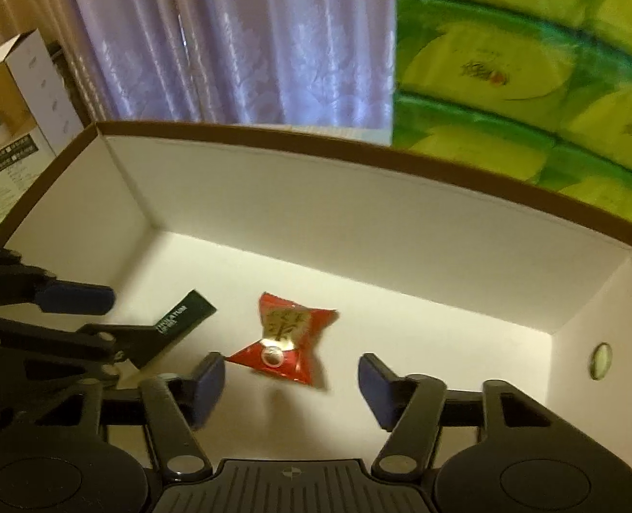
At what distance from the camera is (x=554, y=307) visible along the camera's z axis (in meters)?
0.189

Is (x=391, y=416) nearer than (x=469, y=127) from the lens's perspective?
Yes

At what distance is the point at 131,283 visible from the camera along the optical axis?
257mm

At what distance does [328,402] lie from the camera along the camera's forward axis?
200 mm

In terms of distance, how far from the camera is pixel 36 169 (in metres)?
0.302

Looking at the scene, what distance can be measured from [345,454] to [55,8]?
5.037ft

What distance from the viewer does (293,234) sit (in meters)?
0.229

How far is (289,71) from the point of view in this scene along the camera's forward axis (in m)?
1.097

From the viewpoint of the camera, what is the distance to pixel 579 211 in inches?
5.34

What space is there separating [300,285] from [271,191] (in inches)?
2.90

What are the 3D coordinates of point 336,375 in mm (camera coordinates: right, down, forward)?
(13, 72, 210)

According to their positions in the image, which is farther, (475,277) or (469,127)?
(469,127)

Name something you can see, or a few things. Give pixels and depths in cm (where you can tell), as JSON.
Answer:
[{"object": "box wall", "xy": [602, 360]}, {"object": "tube", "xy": [183, 319], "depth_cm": 23.3}]

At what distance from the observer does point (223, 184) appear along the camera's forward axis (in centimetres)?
21.3

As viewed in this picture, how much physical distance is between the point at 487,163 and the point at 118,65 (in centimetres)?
136.2

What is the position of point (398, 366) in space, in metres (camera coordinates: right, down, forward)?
(0.052, 0.067, 0.211)

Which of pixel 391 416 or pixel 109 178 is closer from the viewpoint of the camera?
pixel 391 416

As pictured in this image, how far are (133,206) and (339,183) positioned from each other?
0.173 metres
